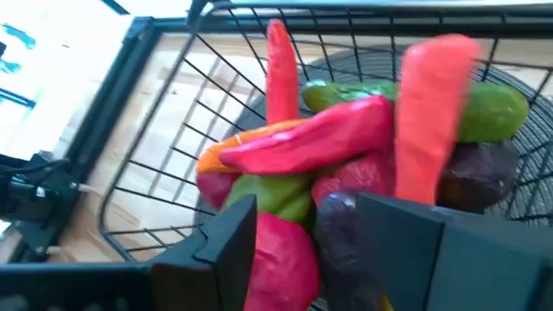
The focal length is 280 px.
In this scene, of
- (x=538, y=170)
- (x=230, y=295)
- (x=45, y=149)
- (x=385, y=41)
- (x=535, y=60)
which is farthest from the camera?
(x=45, y=149)

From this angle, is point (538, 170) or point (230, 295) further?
point (538, 170)

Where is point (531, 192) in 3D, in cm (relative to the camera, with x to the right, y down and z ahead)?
(18.9, 2.7, 20.9)

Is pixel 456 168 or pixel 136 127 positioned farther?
pixel 136 127

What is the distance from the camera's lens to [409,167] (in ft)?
0.52

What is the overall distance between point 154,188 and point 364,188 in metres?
0.32

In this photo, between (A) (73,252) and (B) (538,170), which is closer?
(B) (538,170)

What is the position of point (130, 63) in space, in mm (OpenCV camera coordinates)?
(-282, -173, 516)

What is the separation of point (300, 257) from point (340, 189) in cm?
4.9

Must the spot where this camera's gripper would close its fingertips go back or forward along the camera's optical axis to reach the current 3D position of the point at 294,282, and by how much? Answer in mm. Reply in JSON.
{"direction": "forward", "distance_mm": 40}

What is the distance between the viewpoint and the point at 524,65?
0.772 ft

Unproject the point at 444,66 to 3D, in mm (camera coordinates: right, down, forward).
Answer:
(89, -49, 152)

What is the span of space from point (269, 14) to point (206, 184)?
266mm

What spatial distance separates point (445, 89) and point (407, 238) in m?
0.11

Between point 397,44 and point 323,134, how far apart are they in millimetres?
186

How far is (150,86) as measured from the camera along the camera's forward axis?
19.09 inches

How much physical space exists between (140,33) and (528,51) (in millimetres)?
582

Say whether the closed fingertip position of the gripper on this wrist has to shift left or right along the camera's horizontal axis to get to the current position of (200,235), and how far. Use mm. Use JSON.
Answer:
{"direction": "left", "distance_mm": 31}

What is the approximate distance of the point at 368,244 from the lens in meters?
0.09

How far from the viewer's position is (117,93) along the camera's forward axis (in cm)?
50.0

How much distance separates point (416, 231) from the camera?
0.07 metres

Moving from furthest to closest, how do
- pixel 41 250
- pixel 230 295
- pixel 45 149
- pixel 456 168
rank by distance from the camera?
pixel 45 149, pixel 41 250, pixel 456 168, pixel 230 295

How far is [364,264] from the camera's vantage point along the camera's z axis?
15.2cm

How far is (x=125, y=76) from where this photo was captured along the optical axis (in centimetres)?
50.9

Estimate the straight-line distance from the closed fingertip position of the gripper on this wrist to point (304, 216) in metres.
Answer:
0.08

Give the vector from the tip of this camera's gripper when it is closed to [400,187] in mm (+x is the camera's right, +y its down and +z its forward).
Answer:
(58, 0, 52)

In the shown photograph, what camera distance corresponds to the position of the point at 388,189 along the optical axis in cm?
17.0
